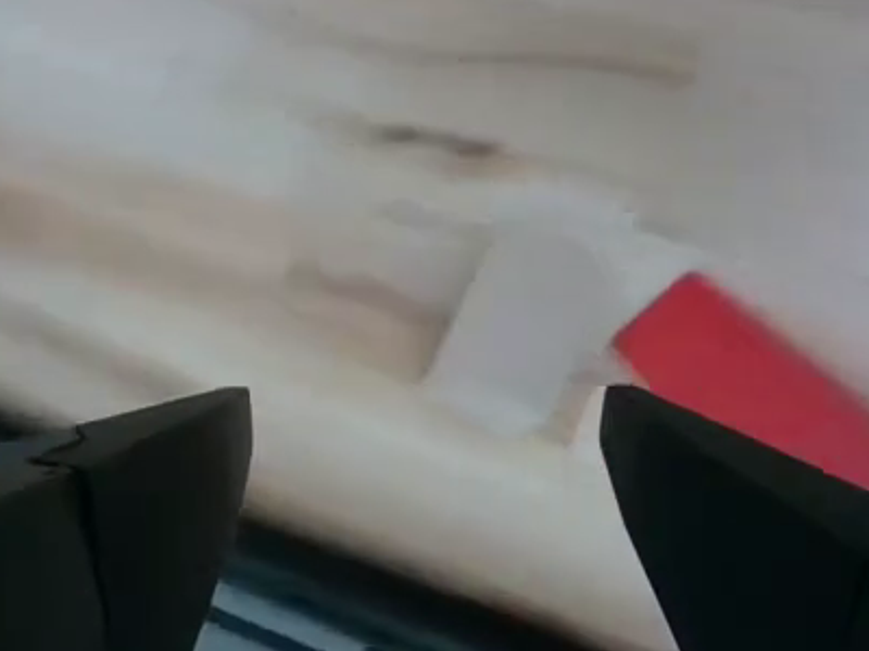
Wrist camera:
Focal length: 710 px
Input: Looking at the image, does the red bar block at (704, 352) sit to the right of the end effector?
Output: Yes
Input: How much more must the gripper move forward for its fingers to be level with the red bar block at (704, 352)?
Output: Approximately 5.3 cm.
